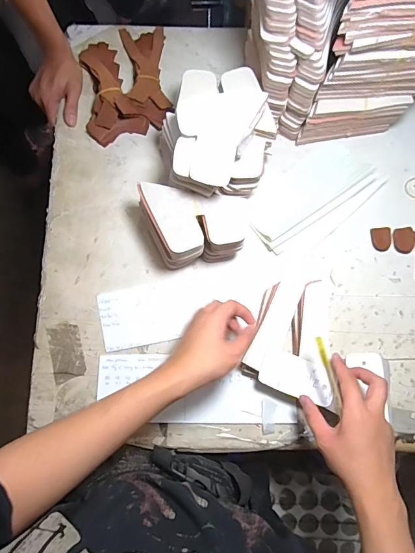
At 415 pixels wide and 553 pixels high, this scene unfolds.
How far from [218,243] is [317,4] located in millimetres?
291

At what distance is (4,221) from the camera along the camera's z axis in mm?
1551

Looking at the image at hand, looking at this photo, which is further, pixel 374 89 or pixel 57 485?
pixel 374 89

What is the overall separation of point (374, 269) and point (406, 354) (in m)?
0.138

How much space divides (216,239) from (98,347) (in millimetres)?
242

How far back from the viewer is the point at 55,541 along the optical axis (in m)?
0.255

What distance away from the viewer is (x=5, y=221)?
61.07 inches

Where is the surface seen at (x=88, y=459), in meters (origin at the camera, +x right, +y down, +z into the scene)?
(-0.116, 0.177, 0.357)

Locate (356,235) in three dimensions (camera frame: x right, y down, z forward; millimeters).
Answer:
(237, -64, 627)

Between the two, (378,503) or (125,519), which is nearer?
(125,519)

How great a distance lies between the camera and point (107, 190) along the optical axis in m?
0.631

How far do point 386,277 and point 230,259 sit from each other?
0.249 metres

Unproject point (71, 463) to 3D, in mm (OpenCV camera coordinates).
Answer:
(-128, 175, 345)

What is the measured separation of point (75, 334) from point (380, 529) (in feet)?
1.495

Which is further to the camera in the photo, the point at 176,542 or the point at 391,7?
the point at 391,7

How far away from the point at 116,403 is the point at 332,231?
1.415 ft

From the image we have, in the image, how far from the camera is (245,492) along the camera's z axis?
1.407 feet

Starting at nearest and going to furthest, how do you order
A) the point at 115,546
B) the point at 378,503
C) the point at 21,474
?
the point at 115,546, the point at 21,474, the point at 378,503

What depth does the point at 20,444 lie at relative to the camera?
13.32 inches

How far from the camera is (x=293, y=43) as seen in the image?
502 millimetres

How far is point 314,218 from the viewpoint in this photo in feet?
2.057

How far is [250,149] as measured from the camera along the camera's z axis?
1.836 feet

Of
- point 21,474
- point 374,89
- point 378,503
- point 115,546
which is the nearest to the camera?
point 115,546
